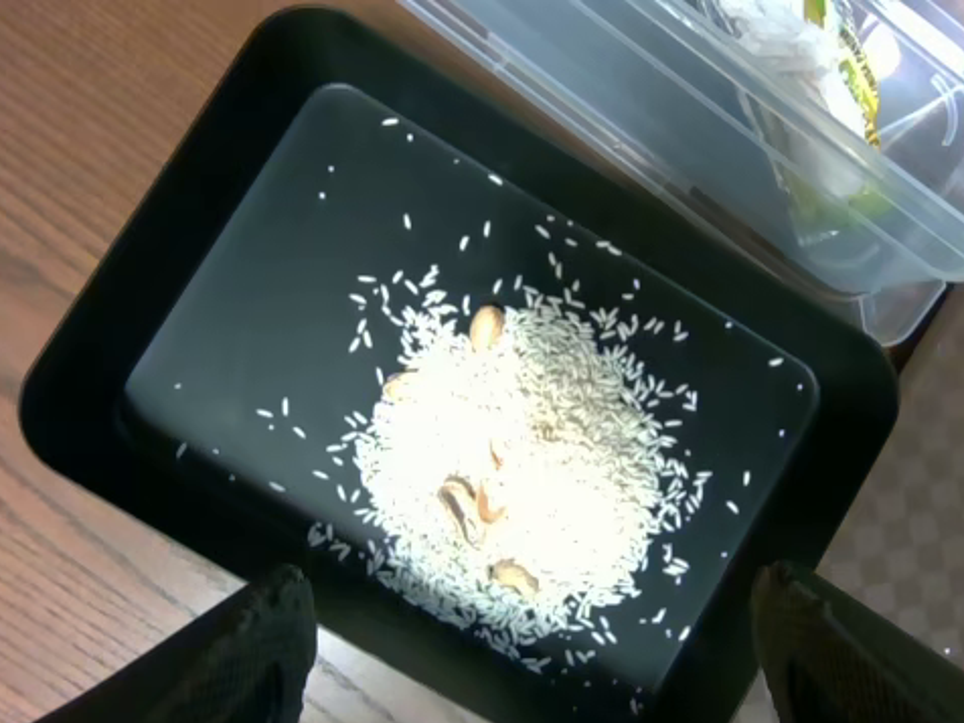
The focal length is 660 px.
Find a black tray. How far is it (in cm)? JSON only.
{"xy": [207, 327], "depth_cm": 26.1}
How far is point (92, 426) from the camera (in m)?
0.246
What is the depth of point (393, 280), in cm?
26.6
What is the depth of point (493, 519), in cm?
26.4
